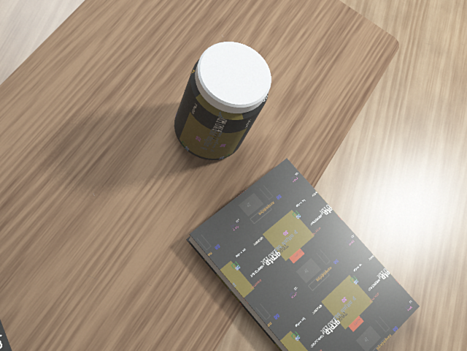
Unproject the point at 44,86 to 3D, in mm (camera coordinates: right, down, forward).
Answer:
(-194, -91, 685)

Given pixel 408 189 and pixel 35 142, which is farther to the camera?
pixel 408 189

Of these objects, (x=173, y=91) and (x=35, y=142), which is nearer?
(x=35, y=142)

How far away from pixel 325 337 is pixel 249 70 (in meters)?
0.26

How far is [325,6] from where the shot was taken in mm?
823

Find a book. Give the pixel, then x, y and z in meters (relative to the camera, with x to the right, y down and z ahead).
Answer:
(301, 268), at (0.067, 0.091, 0.657)

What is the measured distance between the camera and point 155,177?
676mm

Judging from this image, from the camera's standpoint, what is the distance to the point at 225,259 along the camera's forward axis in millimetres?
641

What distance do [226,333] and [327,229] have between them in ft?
0.48

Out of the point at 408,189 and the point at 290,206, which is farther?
the point at 408,189

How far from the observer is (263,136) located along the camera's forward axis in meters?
0.73

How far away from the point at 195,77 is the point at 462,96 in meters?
0.38

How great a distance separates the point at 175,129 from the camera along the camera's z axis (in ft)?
2.27

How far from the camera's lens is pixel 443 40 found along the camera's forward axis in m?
0.85

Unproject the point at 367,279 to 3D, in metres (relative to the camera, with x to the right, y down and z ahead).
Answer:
(0.134, 0.104, 0.670)

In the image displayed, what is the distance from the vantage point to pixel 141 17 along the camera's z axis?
0.75 meters

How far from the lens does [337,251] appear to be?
67.4 cm

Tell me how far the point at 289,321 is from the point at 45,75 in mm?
349
